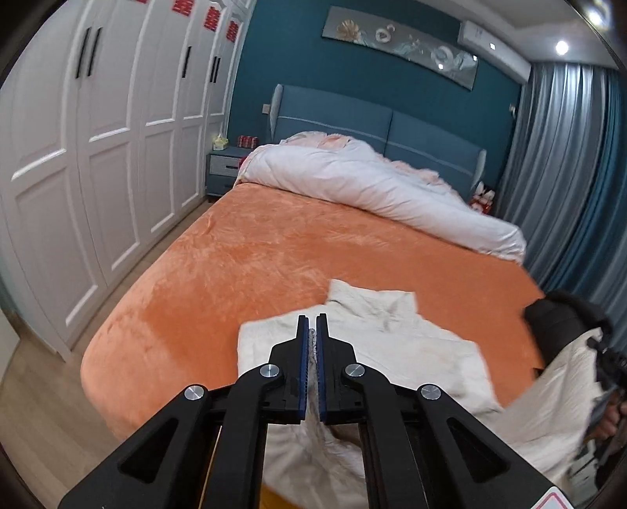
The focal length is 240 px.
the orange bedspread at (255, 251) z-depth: 666 mm
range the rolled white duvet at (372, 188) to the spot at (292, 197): 363 mm
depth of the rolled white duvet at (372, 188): 1033 mm
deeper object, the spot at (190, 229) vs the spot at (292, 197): The spot at (292, 197)
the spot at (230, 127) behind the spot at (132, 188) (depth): 888 mm
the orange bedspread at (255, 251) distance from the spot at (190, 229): 232 mm
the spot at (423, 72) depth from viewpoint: 1406 mm
